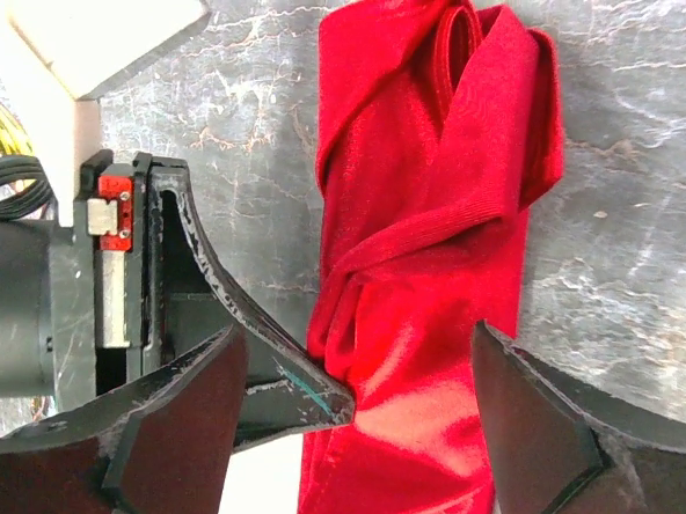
Query: How far in the gripper's pointing direction does the bright red shiny cloth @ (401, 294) lie beyond the fingertips? Reply in plain English.
Result: About 2.6 cm.
Query: Tell me the sideways distance I'd have to cover to line up with the bright red shiny cloth. Reply in plain English.
Result: Probably 1.5 cm to the right.
